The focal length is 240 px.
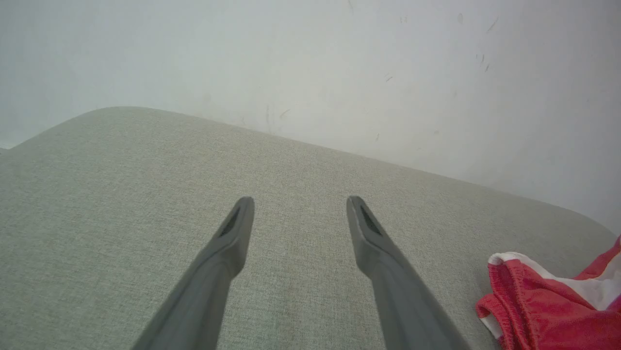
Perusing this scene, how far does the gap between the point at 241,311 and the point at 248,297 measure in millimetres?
11

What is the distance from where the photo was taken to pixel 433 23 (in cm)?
43.2

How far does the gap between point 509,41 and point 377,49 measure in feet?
0.81

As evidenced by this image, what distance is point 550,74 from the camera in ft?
1.50

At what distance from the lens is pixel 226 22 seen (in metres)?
0.47

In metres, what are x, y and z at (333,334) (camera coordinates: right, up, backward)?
(0.018, -0.121, -0.173)

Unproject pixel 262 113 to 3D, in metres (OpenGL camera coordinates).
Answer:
(-0.108, 0.128, -0.564)

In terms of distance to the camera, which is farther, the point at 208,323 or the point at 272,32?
the point at 272,32

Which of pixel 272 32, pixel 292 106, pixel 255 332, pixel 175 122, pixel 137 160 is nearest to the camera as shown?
pixel 255 332

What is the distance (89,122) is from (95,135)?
5.3 centimetres

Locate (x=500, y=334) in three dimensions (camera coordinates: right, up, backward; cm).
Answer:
(16.2, -14.0, -19.2)

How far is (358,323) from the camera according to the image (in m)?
0.18

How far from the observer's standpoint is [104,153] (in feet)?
0.96

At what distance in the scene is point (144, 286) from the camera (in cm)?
17.3

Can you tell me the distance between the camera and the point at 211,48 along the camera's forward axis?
0.49 meters

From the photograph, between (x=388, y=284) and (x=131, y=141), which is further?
(x=131, y=141)

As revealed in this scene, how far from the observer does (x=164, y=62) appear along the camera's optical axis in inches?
20.44

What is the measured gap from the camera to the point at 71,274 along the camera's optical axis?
0.17 m

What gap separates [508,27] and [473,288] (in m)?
0.47

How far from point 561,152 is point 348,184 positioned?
60.0 centimetres

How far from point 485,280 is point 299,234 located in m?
0.20

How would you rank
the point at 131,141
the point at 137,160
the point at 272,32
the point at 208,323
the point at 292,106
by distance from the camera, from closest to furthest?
1. the point at 208,323
2. the point at 137,160
3. the point at 131,141
4. the point at 272,32
5. the point at 292,106
